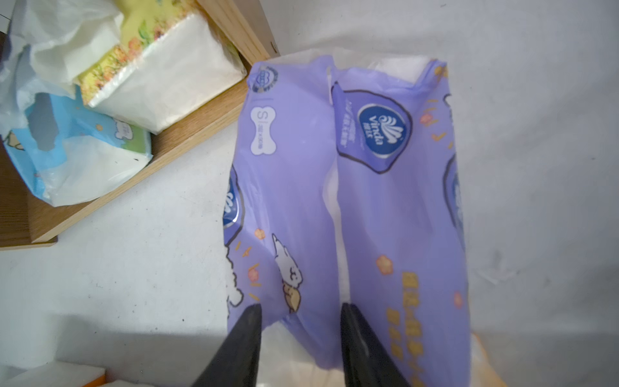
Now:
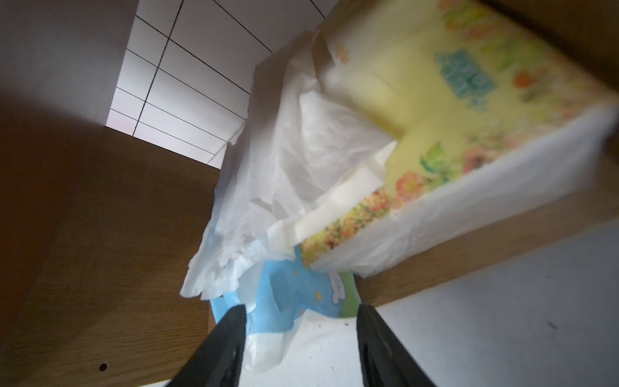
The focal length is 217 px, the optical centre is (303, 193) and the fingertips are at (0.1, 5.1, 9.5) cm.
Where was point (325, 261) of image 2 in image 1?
[98, 99]
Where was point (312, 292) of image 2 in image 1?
[92, 123]
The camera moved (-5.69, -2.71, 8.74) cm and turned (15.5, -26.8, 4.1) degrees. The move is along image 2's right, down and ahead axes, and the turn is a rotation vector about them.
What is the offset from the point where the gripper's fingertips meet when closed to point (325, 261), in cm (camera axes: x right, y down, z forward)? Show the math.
Match in image 1: (98, 99)
Lens distortion: small
Corrected for the turn = (98, 99) rotated by (-15.5, 26.8, -4.1) degrees = (242, 185)
Parallax in x = 242 - 325 = -83 px
Pixels from centre = 242 - 303 = -61 px
Depth = (focal length * move right - pixels from centre * move ahead) / parallax = (217 * (-5.69) - (-61) * 8.74) / (-83) = (-1234.73 - (-533.14)) / (-83) = -701.59 / (-83) = 8.5 cm
Right of the camera ~ 0.9 cm
Down from the camera ~ 2.4 cm
Offset = (right, down, depth) - fingertips = (0.9, 2.4, 8.5) - (0.1, 5.1, 9.5) = (0.8, -2.7, -1.0) cm
Is that point where the fingertips would close? no
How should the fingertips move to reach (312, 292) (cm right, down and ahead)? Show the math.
Match in image 1: (92, 123)
Lens distortion: small, but non-square pixels can throw off triangulation
Depth by eye ~ 8.8 cm
Right of the camera ~ 0.4 cm
Down from the camera ~ 3.8 cm
Offset = (right, down, depth) - fingertips = (0.4, 3.8, 8.8) - (0.1, 5.1, 9.5) = (0.3, -1.3, -0.7) cm
Is that point where the fingertips would close? maybe
